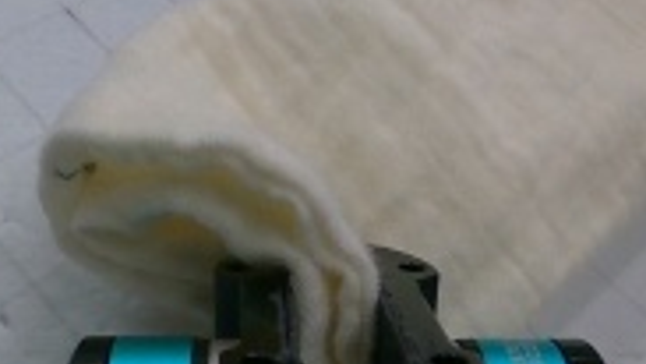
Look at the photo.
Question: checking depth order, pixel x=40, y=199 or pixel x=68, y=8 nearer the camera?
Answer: pixel x=40, y=199

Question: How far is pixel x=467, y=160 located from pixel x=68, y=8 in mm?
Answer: 82 mm

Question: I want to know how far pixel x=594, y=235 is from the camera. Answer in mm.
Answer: 130 mm

